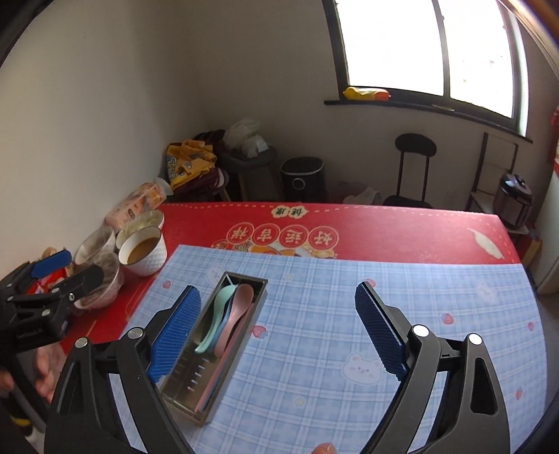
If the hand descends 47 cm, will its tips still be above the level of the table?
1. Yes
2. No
2.
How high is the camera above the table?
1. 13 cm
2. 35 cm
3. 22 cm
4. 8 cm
2.
